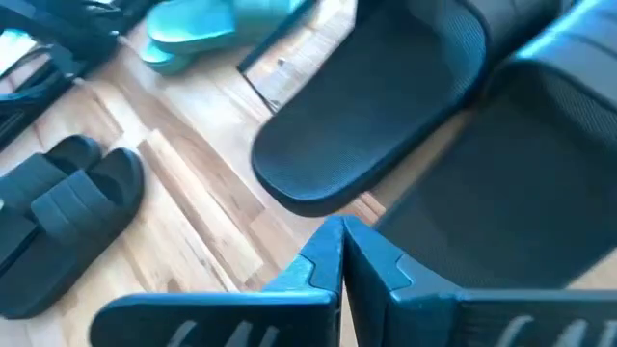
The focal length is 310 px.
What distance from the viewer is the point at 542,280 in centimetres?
17.3

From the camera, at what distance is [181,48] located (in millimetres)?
473

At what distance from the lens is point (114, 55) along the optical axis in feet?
1.89

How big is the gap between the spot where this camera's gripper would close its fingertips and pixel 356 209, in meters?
0.27

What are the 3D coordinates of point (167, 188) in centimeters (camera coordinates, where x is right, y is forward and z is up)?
(-21.2, 44.9, -2.0)

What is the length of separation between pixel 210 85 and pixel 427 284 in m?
0.50

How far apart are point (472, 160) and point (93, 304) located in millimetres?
493

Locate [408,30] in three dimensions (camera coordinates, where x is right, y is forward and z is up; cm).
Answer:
(6.7, 22.0, 10.2)

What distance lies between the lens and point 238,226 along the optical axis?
1.316 feet

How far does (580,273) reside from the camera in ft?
0.56

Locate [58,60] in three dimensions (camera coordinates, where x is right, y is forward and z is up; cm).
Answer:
(-45.8, 55.2, 20.5)

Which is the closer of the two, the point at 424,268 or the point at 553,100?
the point at 424,268

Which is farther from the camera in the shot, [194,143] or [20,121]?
[20,121]

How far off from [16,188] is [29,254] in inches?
3.77

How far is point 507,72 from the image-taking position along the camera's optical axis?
19.7cm

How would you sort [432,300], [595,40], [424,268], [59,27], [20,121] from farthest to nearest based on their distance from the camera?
[20,121] → [59,27] → [595,40] → [424,268] → [432,300]

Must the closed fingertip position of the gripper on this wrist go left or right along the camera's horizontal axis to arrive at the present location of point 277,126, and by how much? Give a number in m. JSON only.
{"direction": "left", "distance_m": 0.036}

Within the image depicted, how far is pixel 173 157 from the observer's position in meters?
0.47

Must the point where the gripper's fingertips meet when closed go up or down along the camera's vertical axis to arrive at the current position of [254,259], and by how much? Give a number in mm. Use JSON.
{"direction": "down", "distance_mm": 86}

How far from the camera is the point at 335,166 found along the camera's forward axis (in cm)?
19.4

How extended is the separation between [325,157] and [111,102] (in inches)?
20.03

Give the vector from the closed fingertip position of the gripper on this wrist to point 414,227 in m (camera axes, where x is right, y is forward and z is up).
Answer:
(0.054, 0.092, -0.016)

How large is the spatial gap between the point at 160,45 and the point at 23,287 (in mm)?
389

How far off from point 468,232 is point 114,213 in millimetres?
426

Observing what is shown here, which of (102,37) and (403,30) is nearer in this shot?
(403,30)

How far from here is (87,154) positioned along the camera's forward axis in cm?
47.5

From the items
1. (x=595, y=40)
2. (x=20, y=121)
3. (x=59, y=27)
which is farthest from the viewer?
(x=20, y=121)
